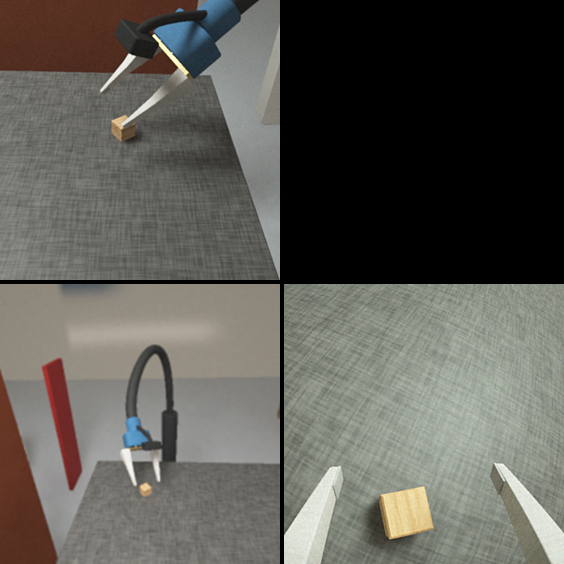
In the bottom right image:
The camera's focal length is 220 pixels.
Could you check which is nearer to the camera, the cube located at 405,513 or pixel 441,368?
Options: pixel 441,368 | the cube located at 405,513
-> the cube located at 405,513
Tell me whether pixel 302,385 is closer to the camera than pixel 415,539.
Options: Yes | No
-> No
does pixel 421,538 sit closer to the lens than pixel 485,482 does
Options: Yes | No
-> Yes
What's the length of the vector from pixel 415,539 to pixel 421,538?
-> 0.004 m.
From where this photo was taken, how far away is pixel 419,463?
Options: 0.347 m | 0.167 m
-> 0.167 m
